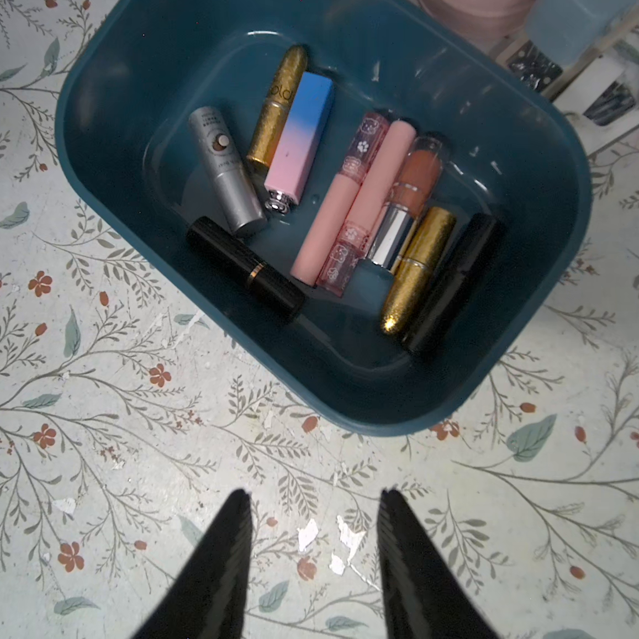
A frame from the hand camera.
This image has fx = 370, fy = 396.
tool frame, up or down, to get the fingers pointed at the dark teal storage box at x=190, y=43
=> Up.
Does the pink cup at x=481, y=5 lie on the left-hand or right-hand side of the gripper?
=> Right.
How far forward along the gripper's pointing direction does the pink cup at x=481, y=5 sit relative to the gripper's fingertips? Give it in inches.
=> Roughly 7.9 inches.
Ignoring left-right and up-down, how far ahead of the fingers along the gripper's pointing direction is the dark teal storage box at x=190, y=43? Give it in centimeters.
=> Roughly 20.6 centimeters.
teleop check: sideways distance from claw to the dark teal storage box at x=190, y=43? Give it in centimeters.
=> 8.2 centimeters to the left.
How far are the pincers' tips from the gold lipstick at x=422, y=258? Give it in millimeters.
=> Roughly 149 millimeters.
